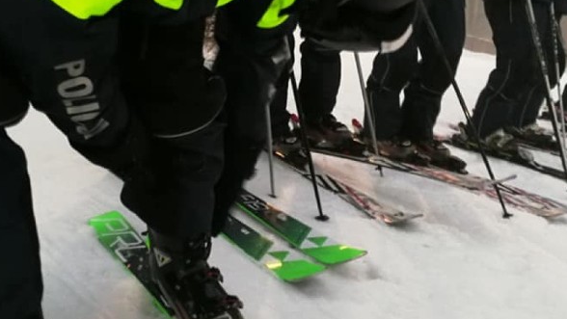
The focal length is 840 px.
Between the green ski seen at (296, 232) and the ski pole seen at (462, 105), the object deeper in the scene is the ski pole.
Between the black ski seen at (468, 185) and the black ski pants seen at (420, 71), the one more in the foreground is the black ski.
